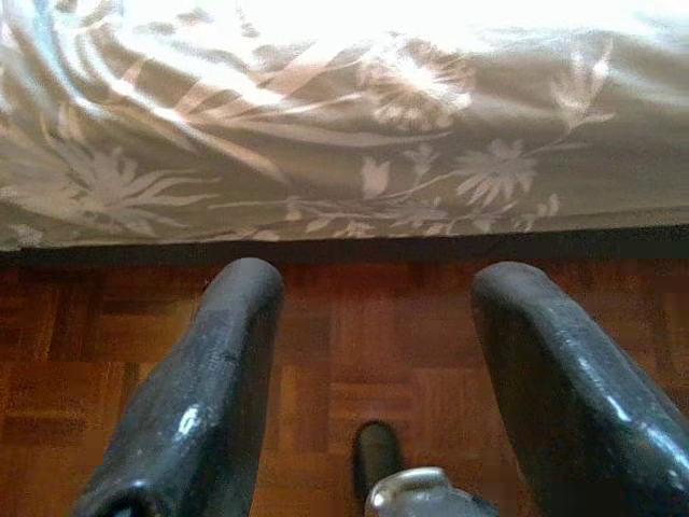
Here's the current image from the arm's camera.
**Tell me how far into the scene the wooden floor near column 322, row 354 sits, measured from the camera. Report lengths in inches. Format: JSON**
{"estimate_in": 27.4}

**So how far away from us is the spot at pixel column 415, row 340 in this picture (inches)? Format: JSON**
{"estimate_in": 27.5}

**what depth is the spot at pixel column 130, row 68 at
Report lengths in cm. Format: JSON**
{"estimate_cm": 32.5}

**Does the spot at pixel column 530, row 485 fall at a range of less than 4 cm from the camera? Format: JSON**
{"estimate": false}

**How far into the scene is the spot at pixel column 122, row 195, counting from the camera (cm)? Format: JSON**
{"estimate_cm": 39.8}

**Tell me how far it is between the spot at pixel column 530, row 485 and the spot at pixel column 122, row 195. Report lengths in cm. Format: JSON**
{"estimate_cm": 41.2}

